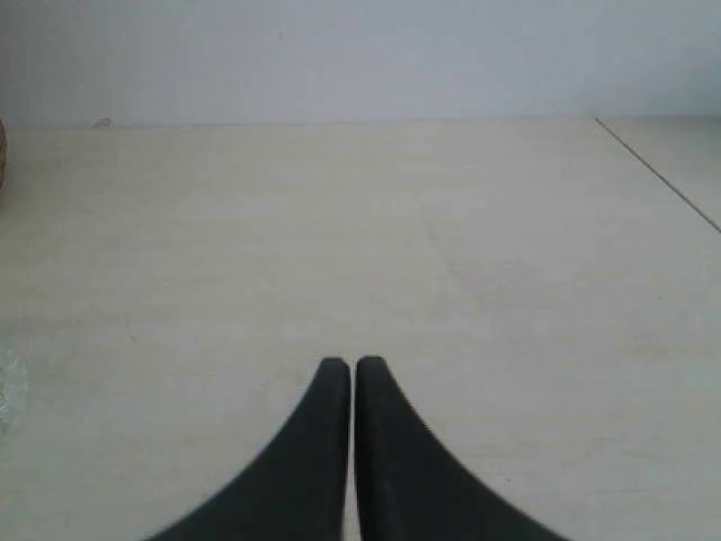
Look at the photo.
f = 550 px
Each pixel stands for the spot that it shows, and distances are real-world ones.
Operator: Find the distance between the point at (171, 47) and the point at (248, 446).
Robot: 46.9 cm
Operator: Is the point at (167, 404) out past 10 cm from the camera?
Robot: yes
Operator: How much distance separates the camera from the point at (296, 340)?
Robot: 36.2 cm
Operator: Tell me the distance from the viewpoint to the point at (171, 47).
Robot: 60.5 cm
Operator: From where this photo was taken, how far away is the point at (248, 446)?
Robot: 29.6 cm
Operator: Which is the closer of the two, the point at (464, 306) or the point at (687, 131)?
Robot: the point at (464, 306)
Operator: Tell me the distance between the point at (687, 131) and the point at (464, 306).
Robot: 45.0 cm
